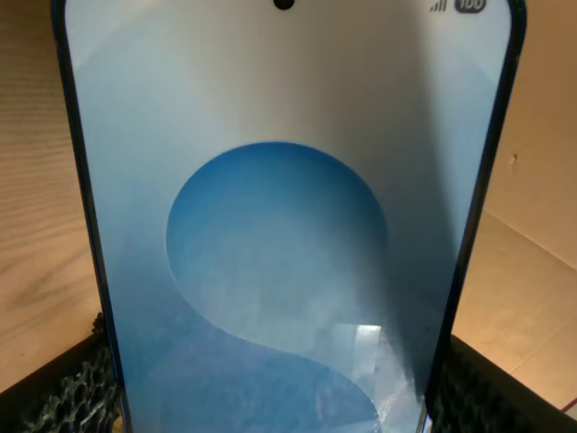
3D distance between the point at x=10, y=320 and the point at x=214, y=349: 27 cm
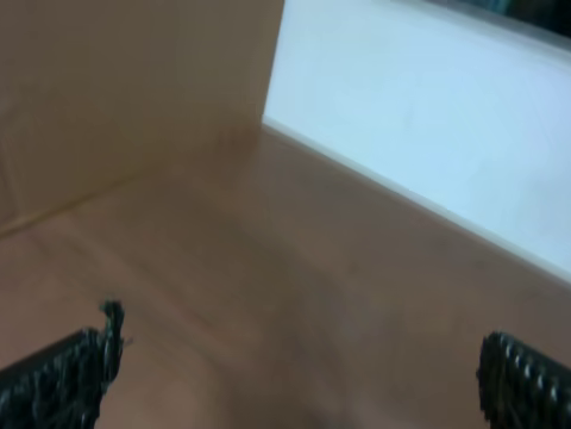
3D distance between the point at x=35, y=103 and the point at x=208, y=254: 31 cm
